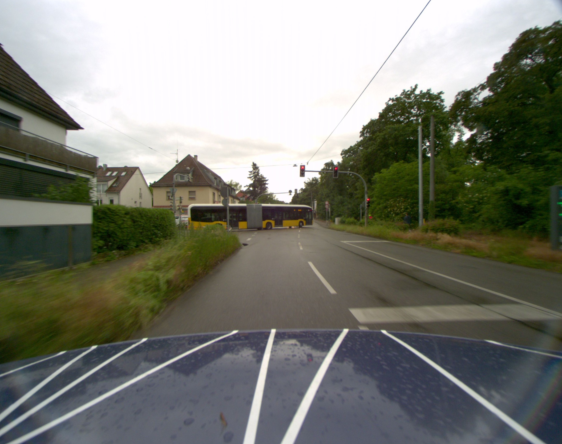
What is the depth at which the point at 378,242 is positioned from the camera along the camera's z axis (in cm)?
1380

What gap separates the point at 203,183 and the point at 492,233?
3608cm

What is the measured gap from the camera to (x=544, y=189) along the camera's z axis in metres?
12.1

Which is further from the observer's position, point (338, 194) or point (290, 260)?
point (338, 194)

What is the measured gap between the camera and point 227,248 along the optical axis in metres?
8.67

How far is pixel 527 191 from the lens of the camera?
1193cm

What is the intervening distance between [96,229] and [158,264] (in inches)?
167

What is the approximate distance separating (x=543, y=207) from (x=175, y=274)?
1771cm

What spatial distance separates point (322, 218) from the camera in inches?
2633

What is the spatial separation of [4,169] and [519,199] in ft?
79.3

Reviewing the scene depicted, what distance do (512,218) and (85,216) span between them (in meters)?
20.9

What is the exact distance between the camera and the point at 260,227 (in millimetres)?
27005

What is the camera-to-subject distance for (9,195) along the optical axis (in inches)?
318

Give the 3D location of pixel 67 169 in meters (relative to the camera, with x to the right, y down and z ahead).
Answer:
(-10.78, -2.65, 10.44)

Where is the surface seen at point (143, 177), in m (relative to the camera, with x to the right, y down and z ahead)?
(-28.33, -9.10, 43.02)

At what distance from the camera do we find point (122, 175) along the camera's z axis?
39.4 m

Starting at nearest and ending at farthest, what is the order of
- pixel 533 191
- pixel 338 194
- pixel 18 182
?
pixel 18 182 → pixel 533 191 → pixel 338 194

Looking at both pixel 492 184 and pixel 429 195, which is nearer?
pixel 492 184

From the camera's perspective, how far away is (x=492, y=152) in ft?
58.1

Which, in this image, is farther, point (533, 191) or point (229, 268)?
point (533, 191)

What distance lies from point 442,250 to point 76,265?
13.8 m

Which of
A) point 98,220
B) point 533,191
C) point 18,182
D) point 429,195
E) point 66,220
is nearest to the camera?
point 66,220

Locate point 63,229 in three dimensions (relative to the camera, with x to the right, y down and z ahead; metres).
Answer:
(-6.06, 0.21, 5.76)
